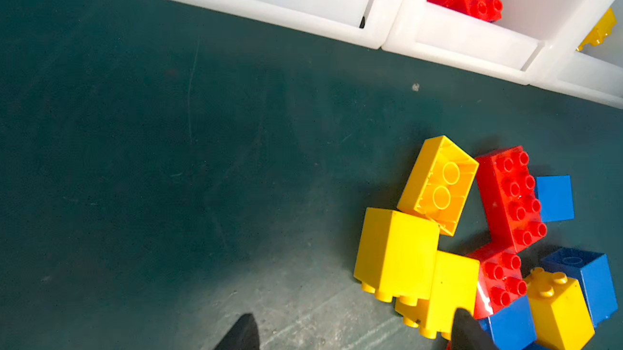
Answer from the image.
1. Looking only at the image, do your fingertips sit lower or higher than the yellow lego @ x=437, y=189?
lower
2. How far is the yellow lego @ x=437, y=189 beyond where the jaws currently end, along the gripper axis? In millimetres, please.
94 millimetres
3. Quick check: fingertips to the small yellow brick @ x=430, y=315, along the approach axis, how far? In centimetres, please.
5 centimetres
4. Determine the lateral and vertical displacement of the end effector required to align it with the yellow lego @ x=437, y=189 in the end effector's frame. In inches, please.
right: 2 inches; down: 1 inch
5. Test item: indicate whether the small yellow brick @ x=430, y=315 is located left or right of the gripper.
right
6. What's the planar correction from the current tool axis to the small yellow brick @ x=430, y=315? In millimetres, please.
right: 42 millimetres; down: 70 millimetres
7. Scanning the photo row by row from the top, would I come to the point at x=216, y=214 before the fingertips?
yes
